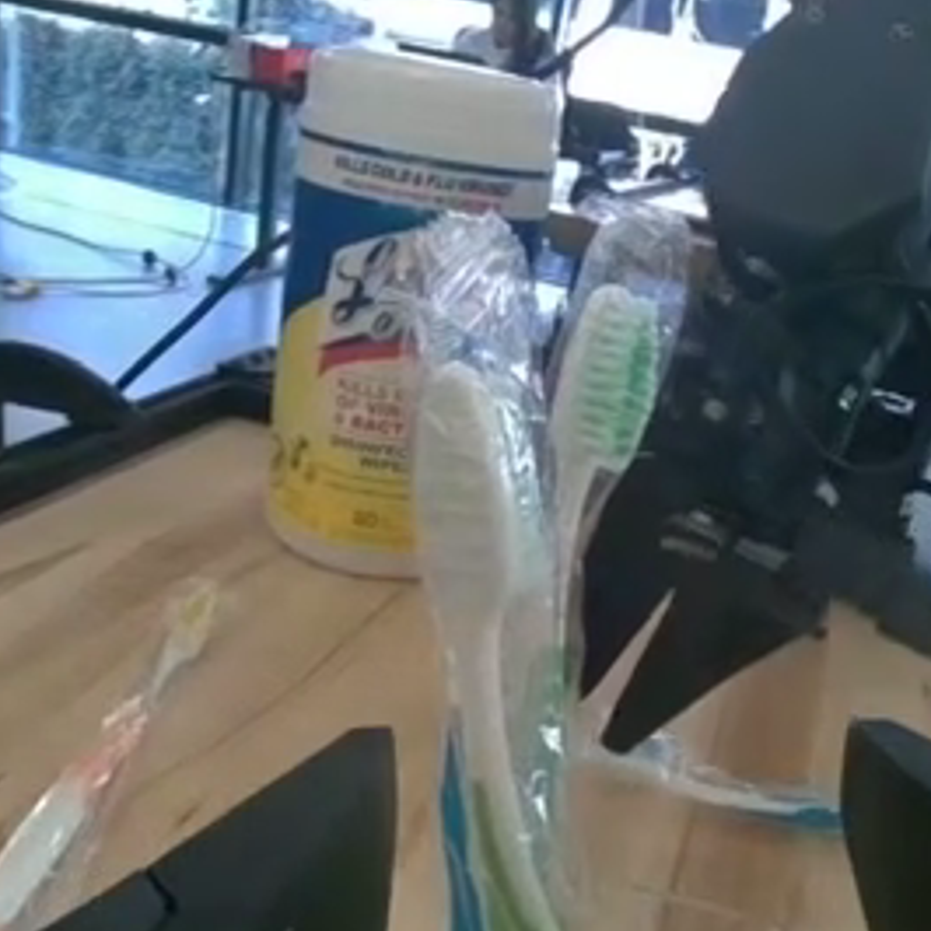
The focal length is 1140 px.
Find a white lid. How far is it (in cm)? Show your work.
Location: (400, 103)
Edge pixels: (309, 86), (554, 130)
Size in the image = √((554 - 309)² + (130 - 86)²) = 249 px
Actual size ≈ 9.7 cm
Depth = focal length × actual size / size in the image = 1140 × 9.7 / 249 = 44.4 cm
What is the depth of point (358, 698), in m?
0.414
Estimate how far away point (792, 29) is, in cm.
30.2
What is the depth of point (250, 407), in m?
0.671
